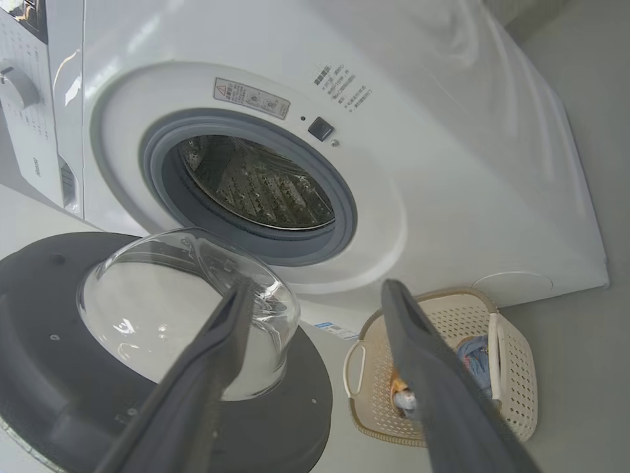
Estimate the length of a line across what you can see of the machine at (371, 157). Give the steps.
Real size ≈ 95.8 cm
Edges: (17, 157), (578, 157)
Size in pixels = 578 - 17 = 561 px
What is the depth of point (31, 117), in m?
0.439
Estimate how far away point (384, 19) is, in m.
0.294
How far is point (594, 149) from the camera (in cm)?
56.5
